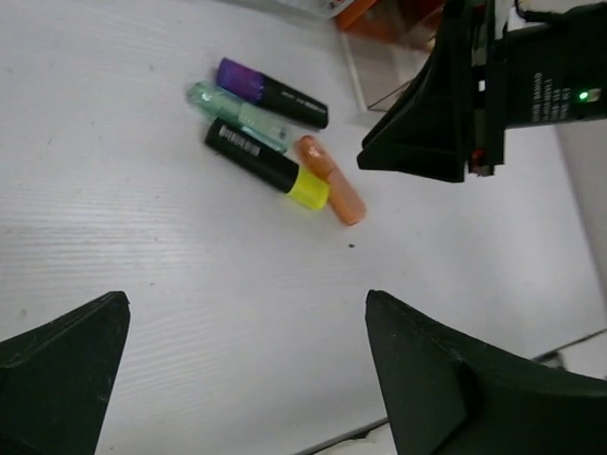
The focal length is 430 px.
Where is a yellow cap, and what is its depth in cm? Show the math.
Position in the image: (309, 190)
Opposite edges: (302, 204), (317, 178)
Apparent size = sqrt((317 - 302)^2 + (204 - 178)^2) = 30 px
Actual size: about 2.4 cm
Distance from the camera = focal length * actual size / apparent size = 430 * 2.4 / 30 = 34.4 cm
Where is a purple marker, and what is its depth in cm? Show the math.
Position in the image: (247, 83)
Opposite edges: (266, 108), (279, 82)
Apparent size = sqrt((279 - 266)^2 + (108 - 82)^2) = 29 px
Actual size: about 2.3 cm
Distance from the camera = focal length * actual size / apparent size = 430 * 2.3 / 29 = 34.1 cm
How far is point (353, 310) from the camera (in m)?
0.351
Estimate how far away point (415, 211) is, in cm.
42.9
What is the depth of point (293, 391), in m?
0.302
